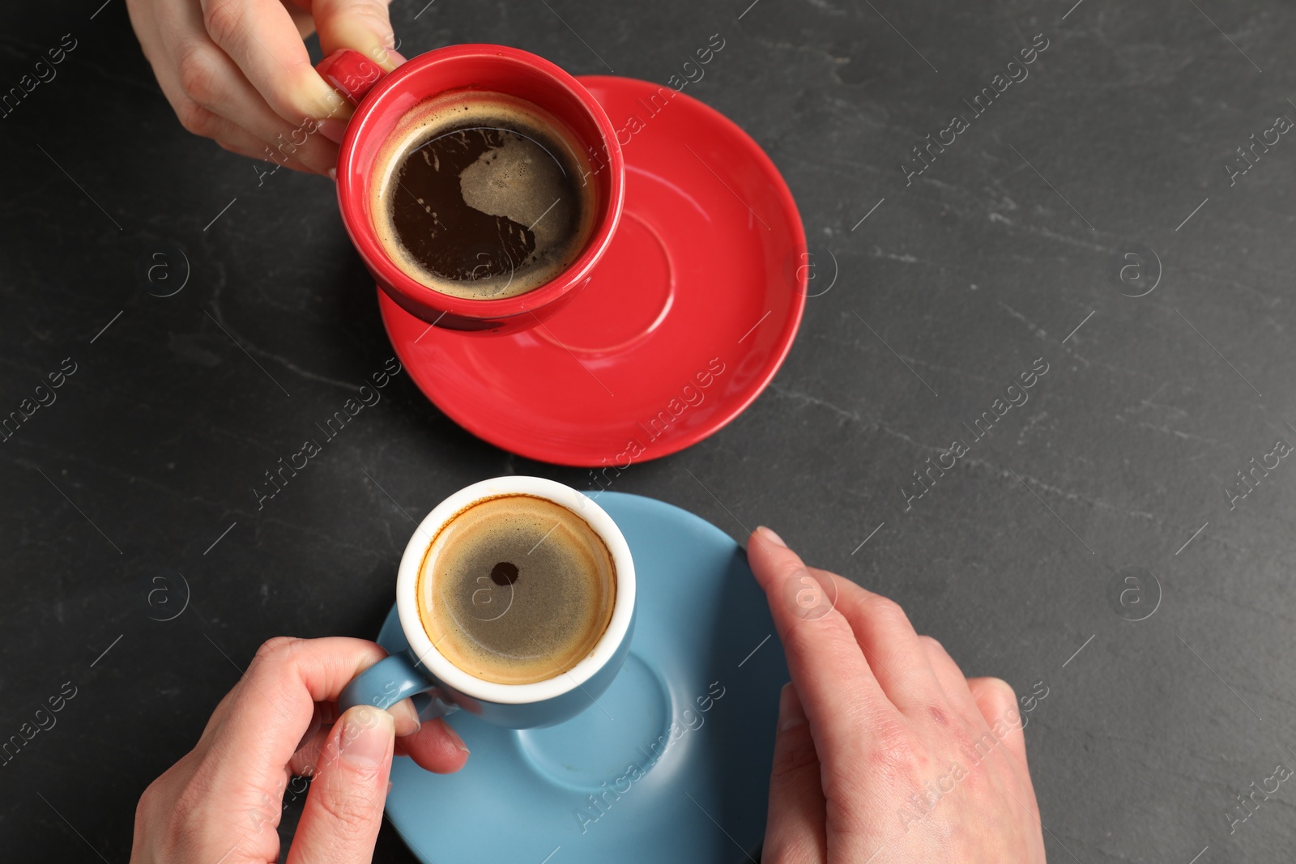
Prompt: Could you estimate how far the red coffee cup is from the camera?
Response: ~27.8 centimetres

Prompt: If I'm looking through this camera, how far away is the red saucer at (639, 304)?
Response: ~33.5 centimetres

Prompt: Determine whether pixel (1252, 78) is located at a distance greater than 85 centimetres from the camera. Return a boolean.
Response: false

Prompt: What's the distance to pixel (481, 583) from the camera position?
Response: ~28.0 centimetres

Prompt: Pixel (735, 327) — depth?
Response: ~33.2 centimetres

Prompt: I want to know how far pixel (910, 359) is from the camera.
Response: ~35.6 centimetres

